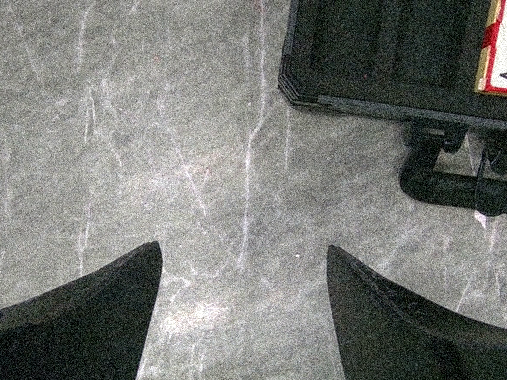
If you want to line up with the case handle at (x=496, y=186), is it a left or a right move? Right.
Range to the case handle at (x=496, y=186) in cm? 26.7 centimetres.
